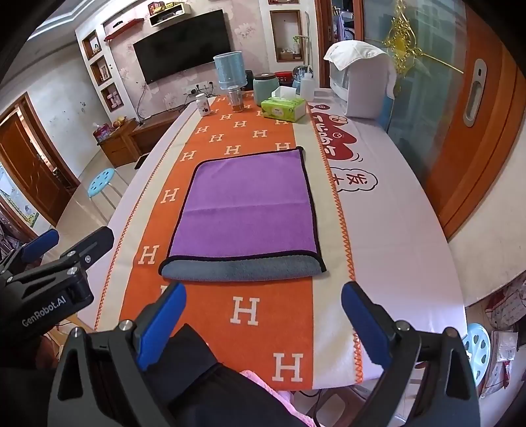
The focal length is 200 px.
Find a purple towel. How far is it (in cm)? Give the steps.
Position in the image: (247, 221)
Opposite edges: (174, 230), (314, 210)
Size in the image = √((314 − 174)² + (230 − 210)²) = 141 px
True size ≈ 29.4 cm
Depth = focal length × true size ÷ size in the image = 200 × 29.4 ÷ 141 = 41.7 cm
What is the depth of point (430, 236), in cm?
32.3
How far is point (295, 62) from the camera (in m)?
1.54
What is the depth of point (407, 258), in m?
0.31
